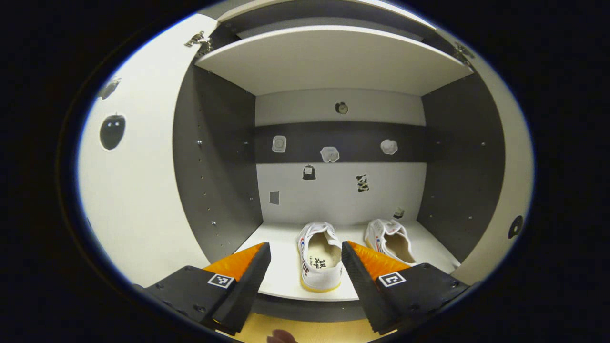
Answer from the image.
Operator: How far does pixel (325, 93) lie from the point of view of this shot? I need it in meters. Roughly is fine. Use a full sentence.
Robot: The camera sees pixel (325, 93) at a depth of 0.34 meters.
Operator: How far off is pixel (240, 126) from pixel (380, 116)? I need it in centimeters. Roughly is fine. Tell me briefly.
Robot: Straight-line distance, pixel (380, 116) to pixel (240, 126): 35 centimeters.
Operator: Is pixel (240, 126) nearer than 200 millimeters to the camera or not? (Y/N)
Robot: N
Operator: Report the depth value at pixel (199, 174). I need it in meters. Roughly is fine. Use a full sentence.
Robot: The estimated depth of pixel (199, 174) from the camera is 0.20 meters.
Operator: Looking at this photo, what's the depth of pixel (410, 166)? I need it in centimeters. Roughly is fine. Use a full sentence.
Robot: The distance from the camera to pixel (410, 166) is 35 centimeters.
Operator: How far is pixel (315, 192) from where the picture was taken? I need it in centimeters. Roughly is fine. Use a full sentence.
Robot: Pixel (315, 192) has a depth from the camera of 41 centimeters.
